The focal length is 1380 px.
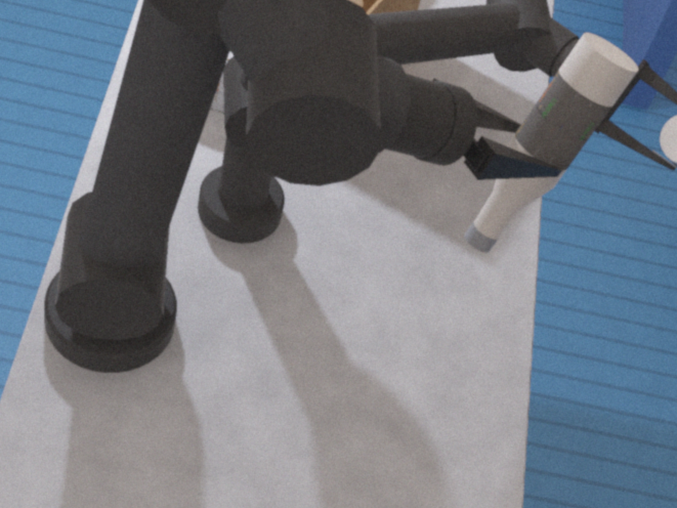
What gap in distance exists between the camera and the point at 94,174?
1.647 meters

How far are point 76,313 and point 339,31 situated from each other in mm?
473

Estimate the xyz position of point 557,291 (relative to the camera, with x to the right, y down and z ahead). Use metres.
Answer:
(0.451, 0.077, 2.825)

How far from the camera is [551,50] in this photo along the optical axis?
5.426 feet

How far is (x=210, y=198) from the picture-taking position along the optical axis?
63.38 inches

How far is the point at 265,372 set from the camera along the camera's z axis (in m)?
1.519

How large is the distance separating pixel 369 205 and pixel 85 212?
0.400 meters

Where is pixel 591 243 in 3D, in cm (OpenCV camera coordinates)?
(53.9, -2.3, 292.1)

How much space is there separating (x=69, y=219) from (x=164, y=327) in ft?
0.508

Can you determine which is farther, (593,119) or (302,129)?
(593,119)

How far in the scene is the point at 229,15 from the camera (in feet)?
3.560

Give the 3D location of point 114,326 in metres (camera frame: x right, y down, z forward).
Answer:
(-0.233, 0.075, 1.431)

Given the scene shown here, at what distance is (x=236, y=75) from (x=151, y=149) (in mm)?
265

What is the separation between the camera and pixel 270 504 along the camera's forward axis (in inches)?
55.99

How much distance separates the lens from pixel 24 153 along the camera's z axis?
2807mm

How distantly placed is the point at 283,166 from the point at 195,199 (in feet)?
1.771

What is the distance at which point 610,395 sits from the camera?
105.83 inches

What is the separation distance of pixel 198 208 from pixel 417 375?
0.328 metres

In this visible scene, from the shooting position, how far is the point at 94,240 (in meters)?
1.366
